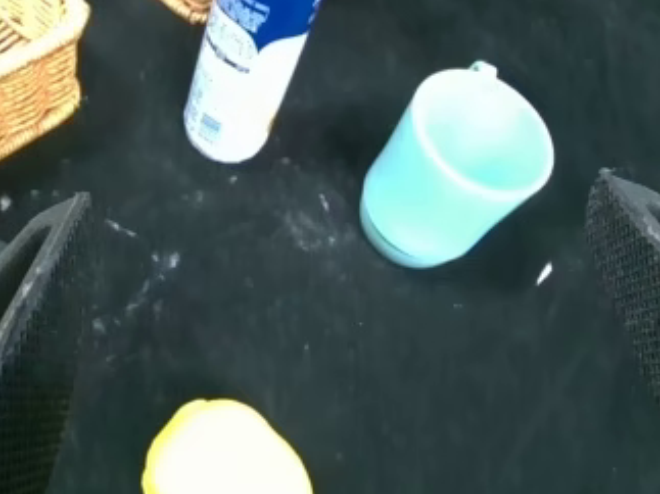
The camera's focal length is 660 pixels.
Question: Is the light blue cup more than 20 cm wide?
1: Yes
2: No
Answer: 2: No

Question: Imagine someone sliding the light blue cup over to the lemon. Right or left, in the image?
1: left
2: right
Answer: 1: left

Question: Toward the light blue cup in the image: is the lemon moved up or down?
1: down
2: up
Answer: 2: up

